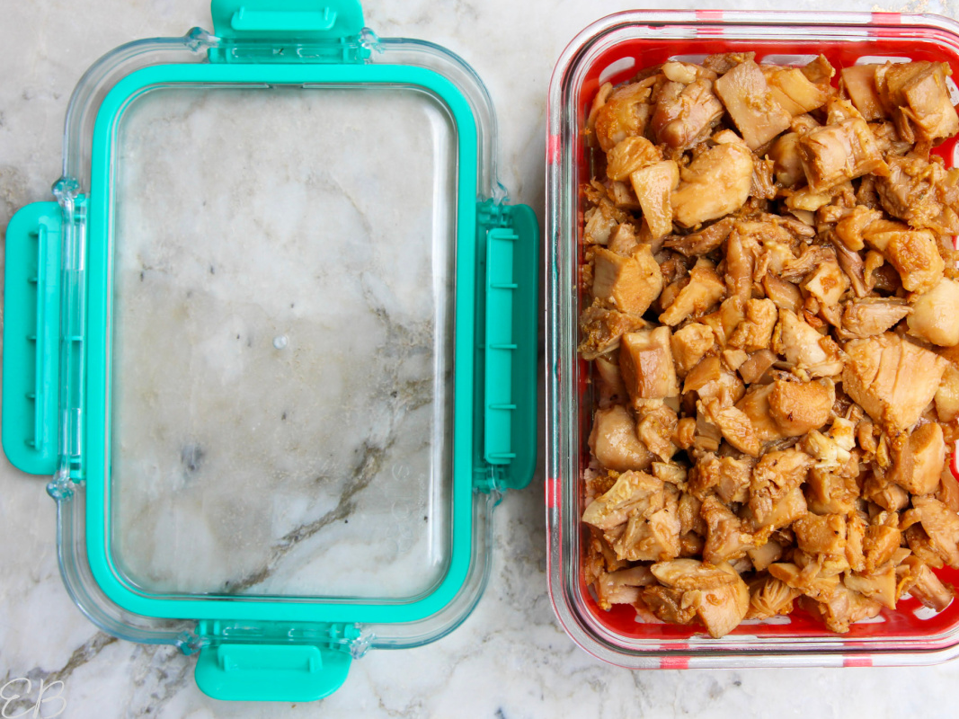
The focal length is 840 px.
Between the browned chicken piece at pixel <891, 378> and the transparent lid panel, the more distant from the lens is the transparent lid panel.
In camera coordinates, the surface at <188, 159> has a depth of 296 mm.
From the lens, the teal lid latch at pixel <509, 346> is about 283 mm away.
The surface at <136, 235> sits 296 mm from the camera.
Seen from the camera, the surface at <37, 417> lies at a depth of 292 mm.
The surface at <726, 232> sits 257 mm from the camera.
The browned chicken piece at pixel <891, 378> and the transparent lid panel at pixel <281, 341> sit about 199 mm from each other.
